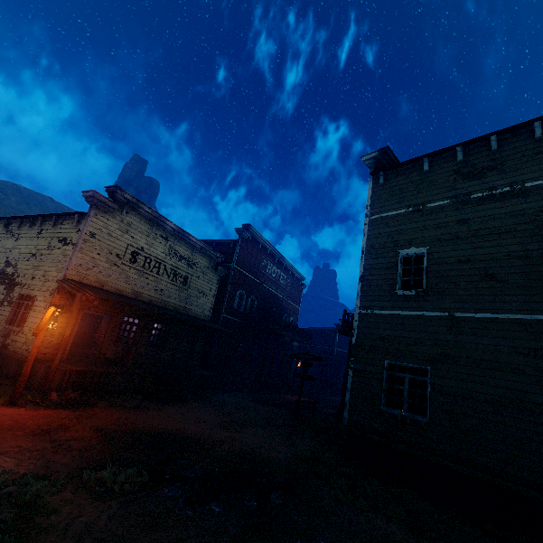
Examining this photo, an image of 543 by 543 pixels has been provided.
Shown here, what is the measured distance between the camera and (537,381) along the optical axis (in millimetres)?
7067

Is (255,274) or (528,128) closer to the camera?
(528,128)

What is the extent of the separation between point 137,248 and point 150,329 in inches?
178

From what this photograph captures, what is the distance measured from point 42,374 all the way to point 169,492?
25.9 feet

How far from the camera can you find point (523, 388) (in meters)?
7.20

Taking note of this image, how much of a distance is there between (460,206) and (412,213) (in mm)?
1570

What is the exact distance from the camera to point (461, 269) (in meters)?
9.05

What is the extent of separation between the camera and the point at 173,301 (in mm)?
17516

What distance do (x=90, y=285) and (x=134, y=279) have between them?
7.93ft

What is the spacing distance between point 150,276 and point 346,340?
2878cm

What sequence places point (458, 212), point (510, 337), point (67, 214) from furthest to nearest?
point (67, 214) → point (458, 212) → point (510, 337)

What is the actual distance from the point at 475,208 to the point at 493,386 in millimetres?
5439

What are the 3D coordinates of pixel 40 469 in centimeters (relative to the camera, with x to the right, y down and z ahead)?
(-436, 372, 556)

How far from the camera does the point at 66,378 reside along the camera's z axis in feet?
34.6

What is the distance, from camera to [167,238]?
16809 millimetres

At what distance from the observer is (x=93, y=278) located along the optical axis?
43.1 ft

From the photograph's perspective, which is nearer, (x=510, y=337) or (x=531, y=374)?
(x=531, y=374)

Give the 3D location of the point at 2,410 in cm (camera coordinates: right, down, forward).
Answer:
(-750, 387, 822)

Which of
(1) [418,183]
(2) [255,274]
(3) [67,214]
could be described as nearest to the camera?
(1) [418,183]

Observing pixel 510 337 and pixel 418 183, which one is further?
pixel 418 183

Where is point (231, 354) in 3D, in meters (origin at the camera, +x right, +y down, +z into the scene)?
(-3.22, 6.72, 23.55)

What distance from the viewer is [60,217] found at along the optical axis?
1370 cm

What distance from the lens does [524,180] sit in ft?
28.2
